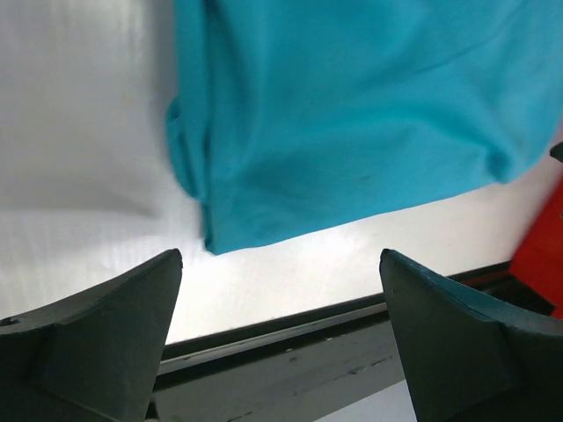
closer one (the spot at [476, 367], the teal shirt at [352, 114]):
The spot at [476, 367]
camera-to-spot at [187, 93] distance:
12.3cm
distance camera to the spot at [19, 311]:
14.5cm
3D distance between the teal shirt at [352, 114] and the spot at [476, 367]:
12.0cm
